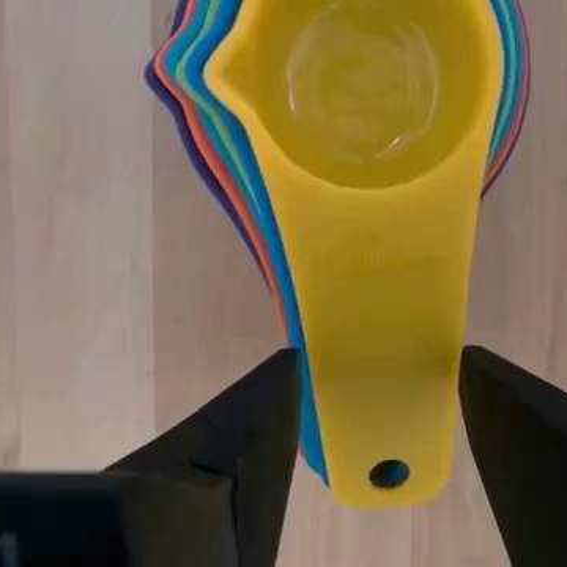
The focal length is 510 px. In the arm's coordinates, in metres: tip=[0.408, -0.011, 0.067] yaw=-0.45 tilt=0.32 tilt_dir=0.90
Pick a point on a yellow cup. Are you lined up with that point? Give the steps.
Yellow cup: pixel (366, 95)
Spot straight below the gripper: (385, 377)
Offset right in the image ≈ -0.004 m
Offset up in the image ≈ 0.058 m
Image right, in the arm's axes = (cos(yaw), sin(yaw)) = (cos(-0.45), sin(-0.45)) = (0.900, -0.435)
Image up, in the arm's axes = (-sin(yaw), cos(yaw)) = (0.435, 0.900)
Move = offset right × image right + offset up × image up = -0.004 × (0.900, -0.435) + 0.058 × (0.435, 0.900) = (0.022, 0.054) m
New position = tip + move = (0.408, -0.011) + (0.022, 0.054) = (0.430, 0.043) m
Distance to move = √(0.022² + 0.054²) = 0.058 m
Lined up (within 0.02 m)? 0.058 ≥ 0.02, so no
